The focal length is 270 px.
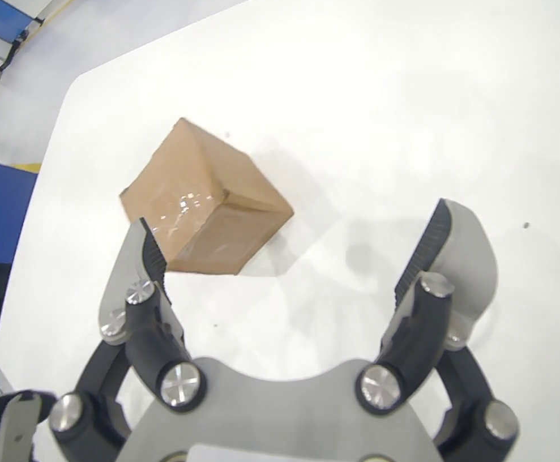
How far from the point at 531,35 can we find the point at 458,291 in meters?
0.196

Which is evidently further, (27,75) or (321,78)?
(27,75)

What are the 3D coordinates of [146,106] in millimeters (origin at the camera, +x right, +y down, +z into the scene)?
(-189, -179, 369)

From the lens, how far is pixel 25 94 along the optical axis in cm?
329.7

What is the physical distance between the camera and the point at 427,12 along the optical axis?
0.625ft

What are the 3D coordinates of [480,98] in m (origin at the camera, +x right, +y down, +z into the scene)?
(0.132, -0.086, 0.167)

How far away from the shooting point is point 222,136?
280 mm

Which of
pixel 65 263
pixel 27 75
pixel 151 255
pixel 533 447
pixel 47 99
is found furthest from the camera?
pixel 27 75

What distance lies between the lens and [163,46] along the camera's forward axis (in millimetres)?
374

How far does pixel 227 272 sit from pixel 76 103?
546 millimetres

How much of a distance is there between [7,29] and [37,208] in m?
5.916

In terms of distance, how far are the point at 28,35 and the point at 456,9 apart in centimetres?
656.1

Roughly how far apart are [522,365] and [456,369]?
0.104 m

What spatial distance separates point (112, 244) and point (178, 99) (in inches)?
8.13

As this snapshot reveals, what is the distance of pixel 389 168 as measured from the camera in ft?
0.625

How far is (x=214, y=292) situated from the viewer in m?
0.252

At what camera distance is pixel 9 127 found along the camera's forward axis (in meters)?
3.373

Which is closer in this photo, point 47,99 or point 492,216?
point 492,216

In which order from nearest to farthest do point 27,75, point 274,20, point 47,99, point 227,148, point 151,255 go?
point 151,255 < point 227,148 < point 274,20 < point 47,99 < point 27,75

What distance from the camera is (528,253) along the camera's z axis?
148 millimetres

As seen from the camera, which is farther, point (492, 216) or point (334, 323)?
point (334, 323)

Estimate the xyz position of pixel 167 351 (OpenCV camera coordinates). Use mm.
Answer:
(-27, 29, 68)

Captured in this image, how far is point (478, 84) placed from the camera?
16.8 centimetres
